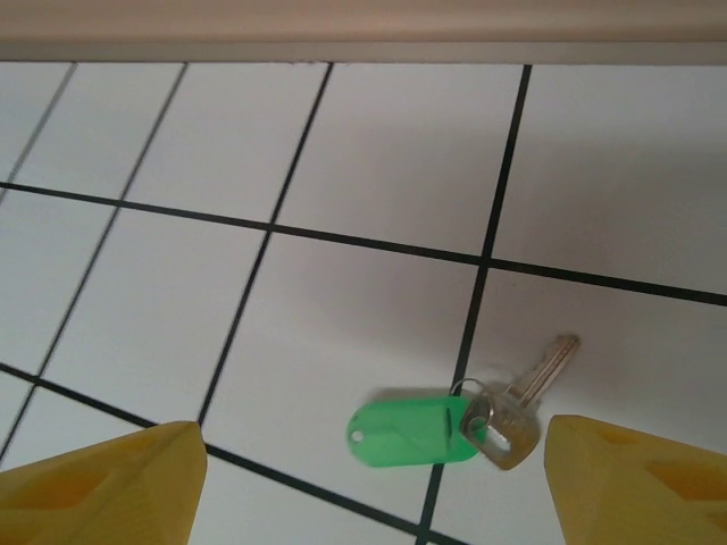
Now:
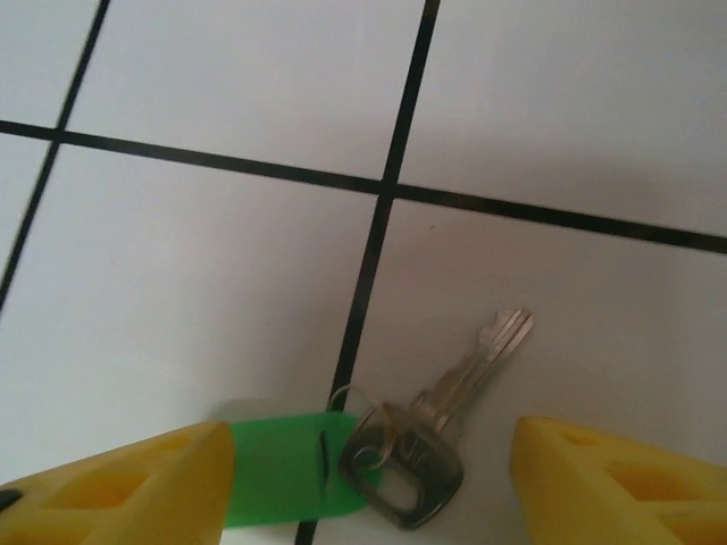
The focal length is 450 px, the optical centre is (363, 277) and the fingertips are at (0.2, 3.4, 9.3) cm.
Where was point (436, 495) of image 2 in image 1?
[522, 449]
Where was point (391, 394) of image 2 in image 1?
[492, 385]
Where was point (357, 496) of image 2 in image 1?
[471, 448]
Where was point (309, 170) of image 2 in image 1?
[428, 249]
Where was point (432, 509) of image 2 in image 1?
[519, 458]
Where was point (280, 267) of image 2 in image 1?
[413, 308]
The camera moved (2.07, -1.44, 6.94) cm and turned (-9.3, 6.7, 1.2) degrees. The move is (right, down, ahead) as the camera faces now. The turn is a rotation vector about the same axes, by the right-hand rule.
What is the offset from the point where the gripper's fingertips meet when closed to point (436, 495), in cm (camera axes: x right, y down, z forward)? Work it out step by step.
In image 1: (522, 449)
Lens distortion: small
Without the rotation = (522, 449) rotated by (9.3, -6.7, -1.2) degrees = (462, 363)
Parallax in y = 363 − 495 = -132 px
Pixels from centre = 363 − 277 = 86 px
Depth = (focal length × move down − pixels from centre × move ahead) / parallax = (450 × (-1.44) − 86 × 6.94) / (-132) = (-648 − 596.84) / (-132) = -1244.84 / (-132) = 9.4 cm
Right of the camera = (x − centre x) × depth / focal length = (436 − 363) × 9.4 / 450 = 1.5 cm
Down from the camera = (y − centre y) × depth / focal length = (495 − 277) × 9.4 / 450 = 4.6 cm
Offset = (right, down, depth) − fingertips = (1.5, 4.6, 9.4) − (0.2, 3.4, 9.3) = (1.3, 1.2, 0.1) cm
Between the fingers? maybe
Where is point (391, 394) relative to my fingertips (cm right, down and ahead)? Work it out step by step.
In image 1: (492, 385)
Lens distortion: small
Without the rotation = (492, 385) rotated by (9.3, -6.7, -1.2) degrees = (436, 306)
Parallax in y = 306 − 394 = -88 px
Pixels from centre = 306 − 277 = 29 px
Depth = (focal length × move down − pixels from centre × move ahead) / parallax = (450 × (-1.44) − 29 × 6.94) / (-88) = (-648 − 201.26) / (-88) = -849.26 / (-88) = 9.7 cm
Right of the camera = (x − centre x) × depth / focal length = (391 − 363) × 9.7 / 450 = 0.6 cm
Down from the camera = (y − centre y) × depth / focal length = (394 − 277) × 9.7 / 450 = 2.5 cm
Offset = (right, down, depth) − fingertips = (0.6, 2.5, 9.7) − (0.2, 3.4, 9.3) = (0.4, -0.9, 0.4) cm
Between the fingers? maybe
